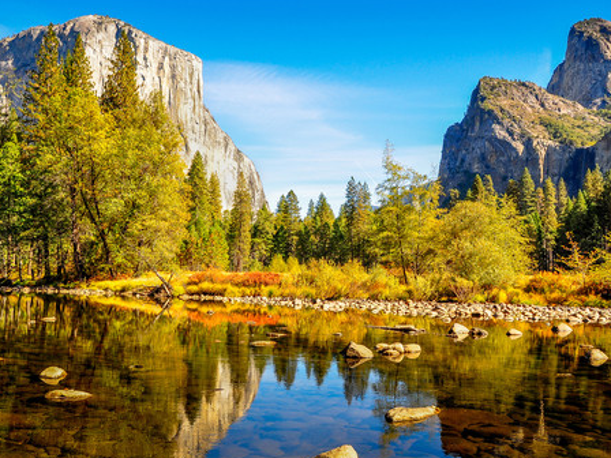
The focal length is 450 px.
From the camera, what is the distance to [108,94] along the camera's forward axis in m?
43.9

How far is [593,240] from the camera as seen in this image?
59.6 meters

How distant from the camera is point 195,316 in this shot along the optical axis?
720 inches

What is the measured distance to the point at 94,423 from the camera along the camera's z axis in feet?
18.2

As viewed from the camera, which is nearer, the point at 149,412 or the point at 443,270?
the point at 149,412

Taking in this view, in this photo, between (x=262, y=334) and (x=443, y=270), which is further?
(x=443, y=270)

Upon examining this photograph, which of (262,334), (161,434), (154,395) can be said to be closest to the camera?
(161,434)

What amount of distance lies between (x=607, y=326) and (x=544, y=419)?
15.1m

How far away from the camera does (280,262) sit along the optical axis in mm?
35124

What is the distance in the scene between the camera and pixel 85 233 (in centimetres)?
3280

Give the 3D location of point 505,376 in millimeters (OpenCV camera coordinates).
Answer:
(4005, 2970, 8857)

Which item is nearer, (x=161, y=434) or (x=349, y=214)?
(x=161, y=434)

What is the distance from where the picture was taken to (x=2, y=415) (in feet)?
18.6

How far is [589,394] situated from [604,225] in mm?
64374

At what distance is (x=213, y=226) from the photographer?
61.2 m

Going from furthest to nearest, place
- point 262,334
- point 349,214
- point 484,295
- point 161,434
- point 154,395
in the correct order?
1. point 349,214
2. point 484,295
3. point 262,334
4. point 154,395
5. point 161,434

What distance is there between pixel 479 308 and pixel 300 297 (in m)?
10.3

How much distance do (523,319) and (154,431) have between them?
62.5ft

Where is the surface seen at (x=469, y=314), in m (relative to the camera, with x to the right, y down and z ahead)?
(8.09, 4.21, 21.84)

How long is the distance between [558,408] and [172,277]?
27763mm

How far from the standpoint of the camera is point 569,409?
6.77 m

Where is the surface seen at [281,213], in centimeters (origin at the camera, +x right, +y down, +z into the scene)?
(-422, -273, 7991)

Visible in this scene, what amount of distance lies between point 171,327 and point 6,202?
93.9 feet
